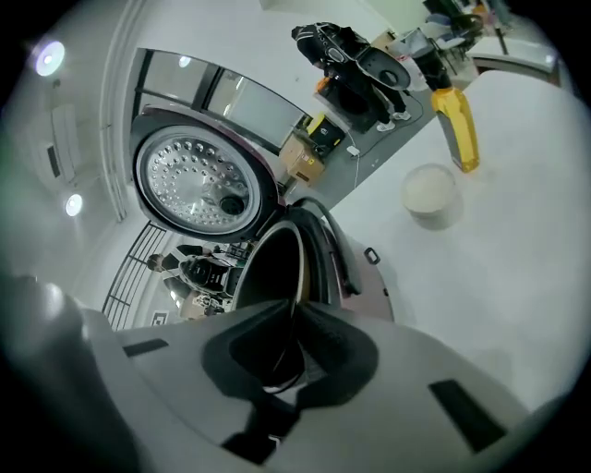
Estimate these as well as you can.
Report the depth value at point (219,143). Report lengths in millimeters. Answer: 149 mm
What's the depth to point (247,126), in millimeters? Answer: 2261 mm
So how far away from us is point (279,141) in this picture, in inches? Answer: 101.0 in
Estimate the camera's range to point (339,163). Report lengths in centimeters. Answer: 188.5 cm
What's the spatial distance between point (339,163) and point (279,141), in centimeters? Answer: 147.5 cm
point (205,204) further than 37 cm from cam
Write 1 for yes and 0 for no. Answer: 0
